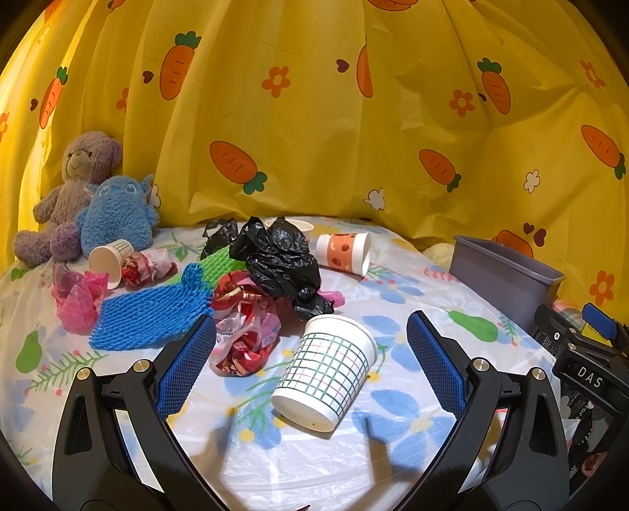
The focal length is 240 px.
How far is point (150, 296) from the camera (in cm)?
21.8
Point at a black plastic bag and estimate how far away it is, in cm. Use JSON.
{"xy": [281, 261], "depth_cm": 22.2}
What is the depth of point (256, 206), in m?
0.576
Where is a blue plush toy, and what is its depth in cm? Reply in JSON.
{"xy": [116, 216], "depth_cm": 34.7}
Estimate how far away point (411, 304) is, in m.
0.314
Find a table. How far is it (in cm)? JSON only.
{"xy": [413, 303], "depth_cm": 31.7}
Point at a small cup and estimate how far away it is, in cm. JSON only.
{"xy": [108, 260], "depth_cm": 25.7}
